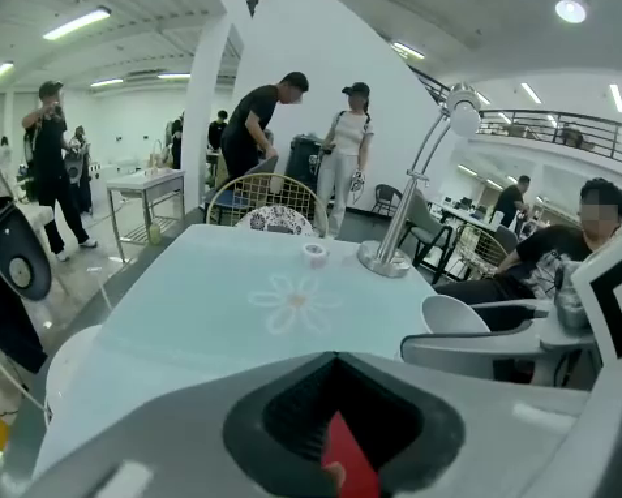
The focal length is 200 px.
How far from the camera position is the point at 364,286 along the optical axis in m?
0.40

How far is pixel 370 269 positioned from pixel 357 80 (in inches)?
125.73

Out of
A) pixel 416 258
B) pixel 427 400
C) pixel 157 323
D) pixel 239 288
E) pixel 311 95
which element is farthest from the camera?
pixel 311 95

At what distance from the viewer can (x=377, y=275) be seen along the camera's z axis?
0.45m

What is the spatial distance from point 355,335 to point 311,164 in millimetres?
2305

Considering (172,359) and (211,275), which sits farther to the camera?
(211,275)

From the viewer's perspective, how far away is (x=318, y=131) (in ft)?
8.61

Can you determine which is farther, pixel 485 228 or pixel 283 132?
pixel 283 132

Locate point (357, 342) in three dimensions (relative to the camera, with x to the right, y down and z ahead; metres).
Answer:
(0.068, 0.140, 0.270)

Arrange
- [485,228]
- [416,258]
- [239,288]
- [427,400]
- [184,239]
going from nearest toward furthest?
[427,400], [239,288], [184,239], [485,228], [416,258]

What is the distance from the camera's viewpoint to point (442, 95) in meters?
3.33

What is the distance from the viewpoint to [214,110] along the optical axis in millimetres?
3461

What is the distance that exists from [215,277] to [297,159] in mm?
2216

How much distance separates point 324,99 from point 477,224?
2562 mm

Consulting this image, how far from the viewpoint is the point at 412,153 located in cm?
286.1

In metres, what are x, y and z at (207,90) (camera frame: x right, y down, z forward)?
(-1.176, -1.741, 1.750)

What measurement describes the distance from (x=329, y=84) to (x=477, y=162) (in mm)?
4061

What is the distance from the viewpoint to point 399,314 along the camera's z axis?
0.34 meters

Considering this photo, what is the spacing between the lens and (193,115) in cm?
183.4

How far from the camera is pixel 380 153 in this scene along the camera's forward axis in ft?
9.30

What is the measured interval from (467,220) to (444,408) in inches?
81.96

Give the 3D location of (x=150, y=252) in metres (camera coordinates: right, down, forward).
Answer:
(-1.354, 0.019, 1.448)
